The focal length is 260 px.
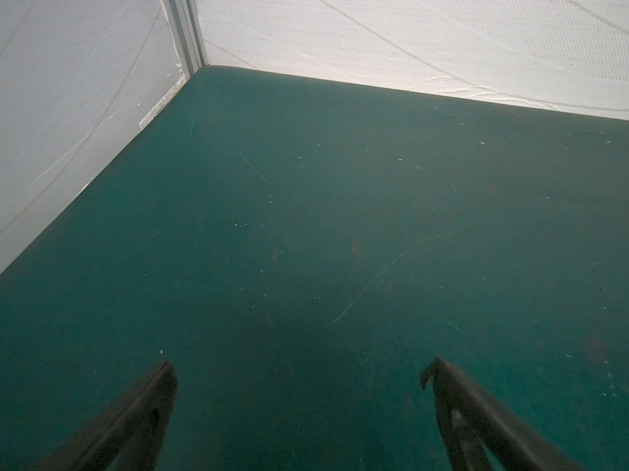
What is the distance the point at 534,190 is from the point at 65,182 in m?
0.464

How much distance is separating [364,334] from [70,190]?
0.319m

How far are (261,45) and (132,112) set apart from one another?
19.5 cm

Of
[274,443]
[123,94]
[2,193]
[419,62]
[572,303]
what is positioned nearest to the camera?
[274,443]

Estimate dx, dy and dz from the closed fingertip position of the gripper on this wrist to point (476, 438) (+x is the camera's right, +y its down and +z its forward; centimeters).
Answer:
(5.3, 0.9, -1.3)

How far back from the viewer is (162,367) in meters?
0.088

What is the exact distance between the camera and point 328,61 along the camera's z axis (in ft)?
1.206

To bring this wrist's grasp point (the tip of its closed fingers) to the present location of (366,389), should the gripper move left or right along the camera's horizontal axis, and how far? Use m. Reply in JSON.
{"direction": "right", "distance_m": 0.033}

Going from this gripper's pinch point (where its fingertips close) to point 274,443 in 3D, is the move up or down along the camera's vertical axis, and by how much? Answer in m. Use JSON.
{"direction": "down", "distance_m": 0.052}

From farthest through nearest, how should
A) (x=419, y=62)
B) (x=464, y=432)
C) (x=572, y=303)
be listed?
1. (x=419, y=62)
2. (x=572, y=303)
3. (x=464, y=432)

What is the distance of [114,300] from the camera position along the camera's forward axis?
17.6 cm

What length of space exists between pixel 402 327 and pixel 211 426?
0.123m

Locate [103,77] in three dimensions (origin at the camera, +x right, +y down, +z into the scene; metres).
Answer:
(-0.243, -0.171, 0.290)

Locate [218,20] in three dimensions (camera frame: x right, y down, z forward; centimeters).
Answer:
(-13.5, -28.1, 35.7)

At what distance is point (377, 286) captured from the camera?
19.2 cm

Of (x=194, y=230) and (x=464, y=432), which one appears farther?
(x=194, y=230)

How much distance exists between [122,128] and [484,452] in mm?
414

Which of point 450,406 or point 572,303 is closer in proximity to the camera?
point 450,406

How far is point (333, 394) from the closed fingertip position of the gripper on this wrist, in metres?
0.067

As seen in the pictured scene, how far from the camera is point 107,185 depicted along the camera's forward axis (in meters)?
0.243

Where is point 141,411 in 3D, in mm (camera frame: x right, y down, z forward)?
(-51, 48, 76)

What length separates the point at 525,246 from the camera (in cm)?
21.9

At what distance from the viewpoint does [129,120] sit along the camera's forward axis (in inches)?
12.68

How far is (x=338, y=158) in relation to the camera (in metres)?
0.275

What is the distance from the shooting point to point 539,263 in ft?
0.687

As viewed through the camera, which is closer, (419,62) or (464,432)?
(464,432)

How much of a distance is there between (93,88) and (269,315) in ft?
1.034
